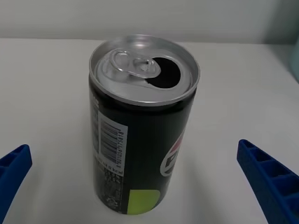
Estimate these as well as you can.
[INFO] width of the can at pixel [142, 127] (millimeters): 47
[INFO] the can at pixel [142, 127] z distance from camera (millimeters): 118
